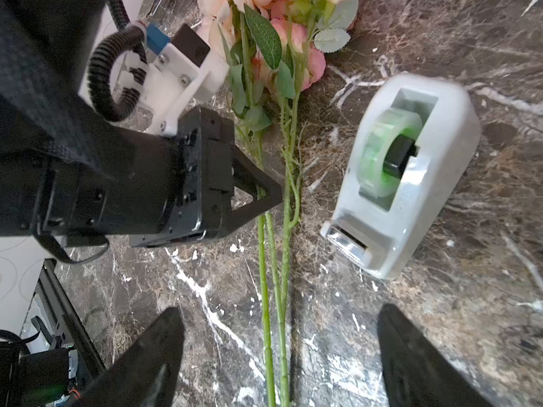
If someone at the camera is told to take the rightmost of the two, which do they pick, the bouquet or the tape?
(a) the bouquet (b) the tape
b

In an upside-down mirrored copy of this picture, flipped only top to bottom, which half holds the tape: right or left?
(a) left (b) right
b

